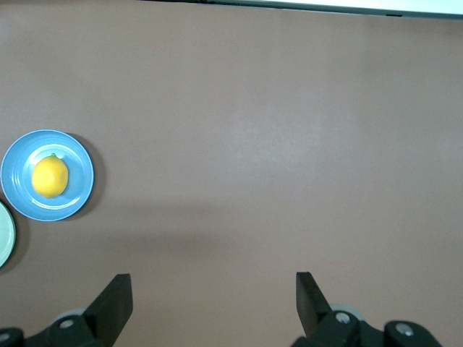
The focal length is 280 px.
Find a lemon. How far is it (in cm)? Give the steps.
Pixel: (49, 176)
Edge pixels: (36, 191), (64, 163)
Apparent size = sqrt((64 - 36)**2 + (191 - 163)**2) = 40 px
Real size ~ 7.6 cm
Distance from the camera = focal length * real size / apparent size = 280 * 7.6 / 40 = 53.2 cm
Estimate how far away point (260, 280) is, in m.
0.628
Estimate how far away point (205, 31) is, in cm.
61.6
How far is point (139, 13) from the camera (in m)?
0.614
